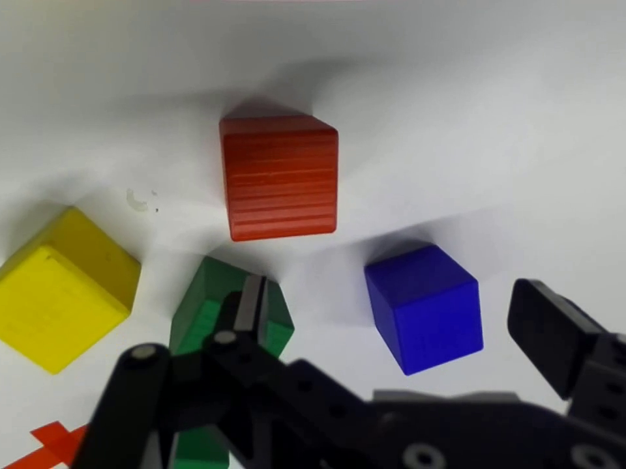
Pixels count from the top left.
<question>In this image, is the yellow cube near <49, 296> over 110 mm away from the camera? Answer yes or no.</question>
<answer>Yes.</answer>
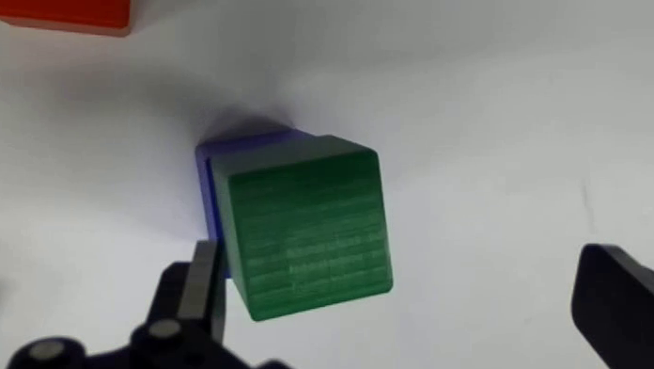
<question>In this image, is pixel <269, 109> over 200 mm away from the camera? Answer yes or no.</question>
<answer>Yes.</answer>
